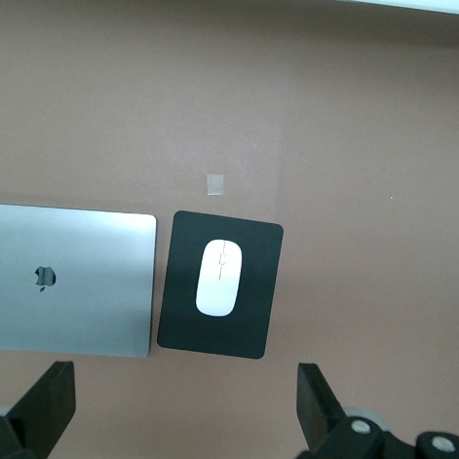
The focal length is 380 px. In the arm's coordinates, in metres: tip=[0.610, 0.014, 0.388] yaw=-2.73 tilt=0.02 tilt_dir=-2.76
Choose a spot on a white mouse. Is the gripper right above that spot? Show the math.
White mouse: pixel (221, 261)
Spot straight below the gripper: (197, 248)
Offset right in the image ≈ 0.034 m
Offset up in the image ≈ -0.022 m
Image right, in the arm's axes = (cos(yaw), sin(yaw)) = (cos(-2.73), sin(-2.73)) = (-0.916, -0.400)
Image up, in the arm's axes = (-sin(yaw), cos(yaw)) = (0.400, -0.916)
Move = offset right × image right + offset up × image up = 0.034 × (-0.916, -0.400) + (-0.022) × (0.400, -0.916) = (-0.040, 0.007) m
Target = tip + move = (0.610, 0.014) + (-0.040, 0.007) = (0.570, 0.021) m
Distance to move = √((-0.040)² + 0.007²) = 0.041 m
Lined up (within 0.02 m)? 0.041 ≥ 0.02, so no
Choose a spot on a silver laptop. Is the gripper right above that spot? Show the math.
Silver laptop: pixel (48, 279)
Spot straight below the gripper: (197, 248)
Offset right in the image ≈ -0.216 m
Offset up in the image ≈ -0.037 m
Image right, in the arm's axes = (cos(yaw), sin(yaw)) = (cos(-2.73), sin(-2.73)) = (-0.916, -0.400)
Image up, in the arm's axes = (-sin(yaw), cos(yaw)) = (0.400, -0.916)
Move = offset right × image right + offset up × image up = -0.216 × (-0.916, -0.400) + (-0.037) × (0.400, -0.916) = (0.183, 0.120) m
Target = tip + move = (0.610, 0.014) + (0.183, 0.120) = (0.793, 0.134) m
Distance to move = √(0.183² + 0.120²) = 0.219 m
Lined up (within 0.02 m)? 0.219 ≥ 0.02, so no
